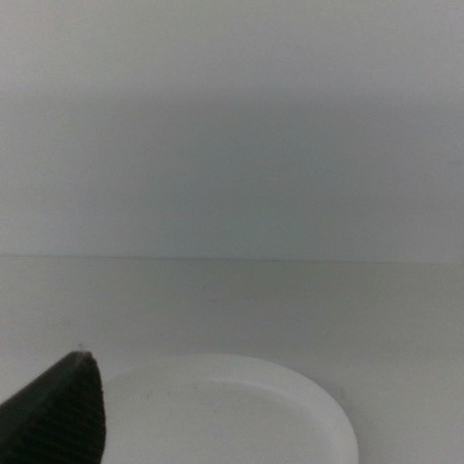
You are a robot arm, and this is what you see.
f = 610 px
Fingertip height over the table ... 200 millimetres
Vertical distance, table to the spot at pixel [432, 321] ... 0 millimetres
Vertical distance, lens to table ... 275 millimetres
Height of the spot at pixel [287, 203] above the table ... 69 millimetres
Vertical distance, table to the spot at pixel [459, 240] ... 31 millimetres
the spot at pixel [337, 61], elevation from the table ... 213 millimetres
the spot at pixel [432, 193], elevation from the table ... 83 millimetres
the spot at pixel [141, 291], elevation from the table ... 0 millimetres
